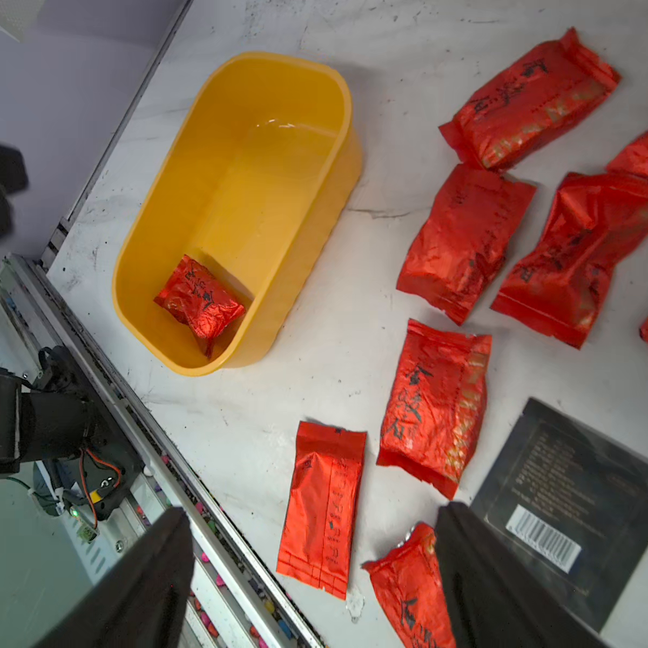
left or right the black sachet at (x=572, y=506) = right
fingertip plane to the black sachet at (x=572, y=506) (centimetres) = 8.1
